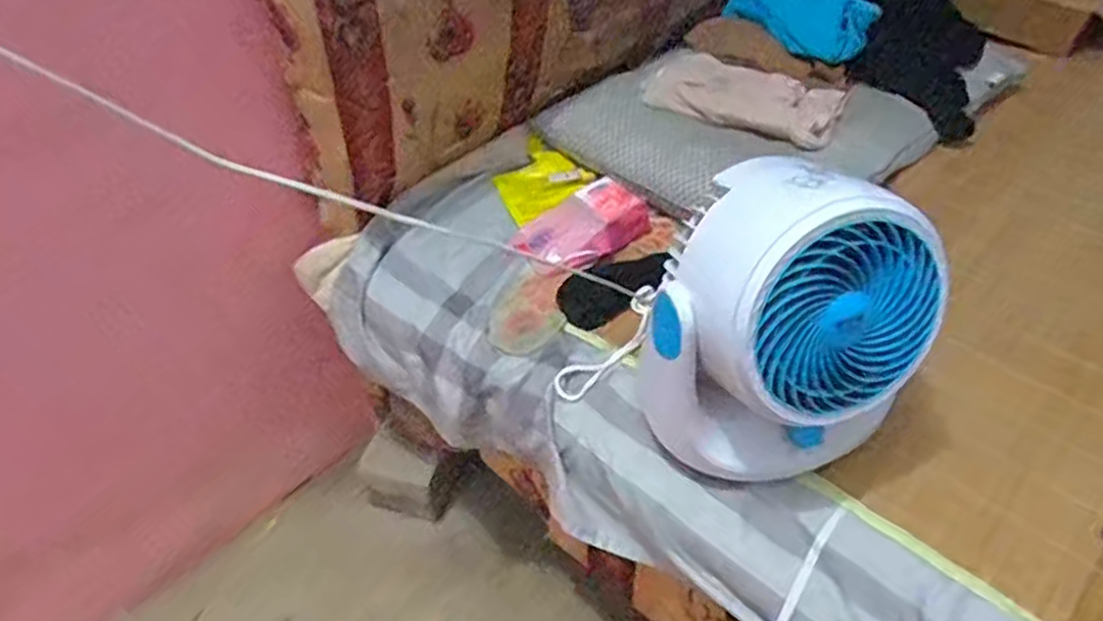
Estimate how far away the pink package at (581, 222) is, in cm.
91.4
